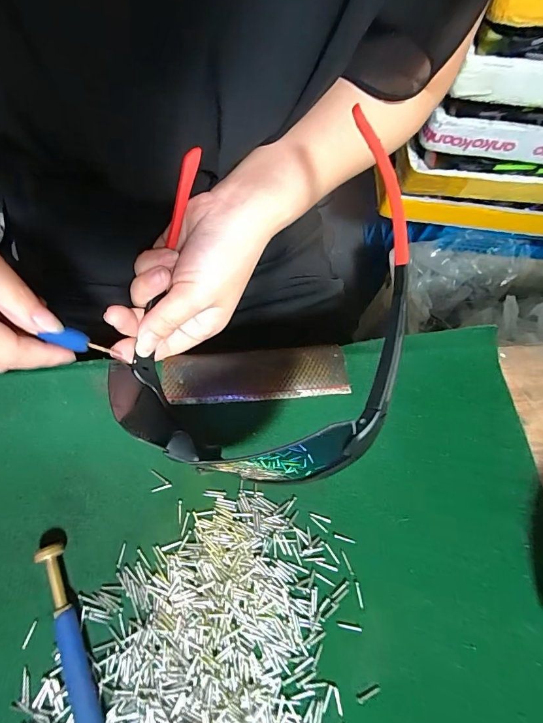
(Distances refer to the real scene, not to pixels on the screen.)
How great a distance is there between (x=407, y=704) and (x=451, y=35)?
1.174 feet

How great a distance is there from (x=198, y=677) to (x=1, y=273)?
22.2 centimetres

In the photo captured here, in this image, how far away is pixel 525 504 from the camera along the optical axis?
254 millimetres

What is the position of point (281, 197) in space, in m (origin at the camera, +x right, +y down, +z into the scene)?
(0.002, -0.100, 0.228)

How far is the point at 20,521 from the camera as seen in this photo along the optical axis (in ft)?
0.642

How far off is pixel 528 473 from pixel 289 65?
0.275 meters

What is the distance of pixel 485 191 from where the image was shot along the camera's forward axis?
0.708m

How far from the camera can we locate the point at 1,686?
0.171 m

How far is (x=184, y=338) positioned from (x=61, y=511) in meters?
0.124

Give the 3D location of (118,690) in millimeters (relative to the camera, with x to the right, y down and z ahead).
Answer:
(-77, 159, 179)

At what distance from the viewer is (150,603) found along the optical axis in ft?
0.638

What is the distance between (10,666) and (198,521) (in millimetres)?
112

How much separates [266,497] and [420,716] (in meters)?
0.123

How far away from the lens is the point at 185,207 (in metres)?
0.225

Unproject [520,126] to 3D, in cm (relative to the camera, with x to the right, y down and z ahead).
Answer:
(34.8, -34.6, 60.2)

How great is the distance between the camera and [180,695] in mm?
184

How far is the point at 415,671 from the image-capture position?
213 mm

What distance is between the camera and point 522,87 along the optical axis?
523mm

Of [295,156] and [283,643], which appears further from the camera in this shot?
[295,156]

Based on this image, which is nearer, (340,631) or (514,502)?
(340,631)

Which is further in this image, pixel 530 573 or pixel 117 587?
pixel 530 573
